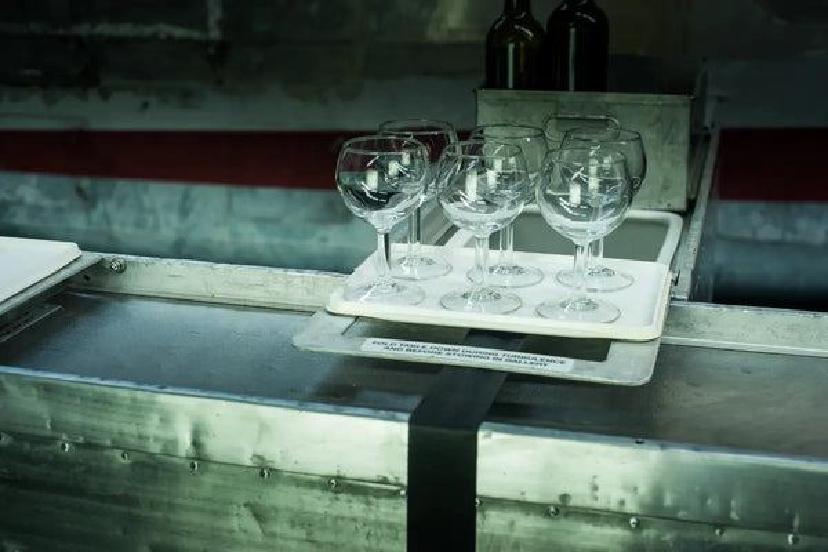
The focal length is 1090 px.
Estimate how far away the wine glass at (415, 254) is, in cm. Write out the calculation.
Edge pixels: (414, 119), (432, 278)
Physical size ≈ 20.6 cm
Apparent size = √((432 - 414)² + (278 - 119)²) = 160 px
Distance from the camera = focal length × physical size / apparent size = 1090 × 20.6 / 160 = 140.3 cm
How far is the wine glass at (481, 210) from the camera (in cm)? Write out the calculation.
Edge pixels: (485, 140), (474, 312)
Physical size ≈ 19.2 cm
Apparent size = √((485 - 474)² + (312 - 140)²) = 172 px
Distance from the camera = focal length × physical size / apparent size = 1090 × 19.2 / 172 = 121.7 cm
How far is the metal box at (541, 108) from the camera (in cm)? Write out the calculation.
Edge pixels: (477, 124), (691, 131)
Physical size ≈ 38.0 cm
Apparent size = √((691 - 477)² + (131 - 124)²) = 214 px
Distance from the camera = focal length × physical size / apparent size = 1090 × 38.0 / 214 = 193.6 cm
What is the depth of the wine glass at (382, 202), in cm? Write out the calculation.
Edge pixels: (385, 134), (379, 302)
Physical size ≈ 19.0 cm
Apparent size = √((385 - 379)² + (302 - 134)²) = 168 px
Distance from the camera = focal length × physical size / apparent size = 1090 × 19.0 / 168 = 123.3 cm
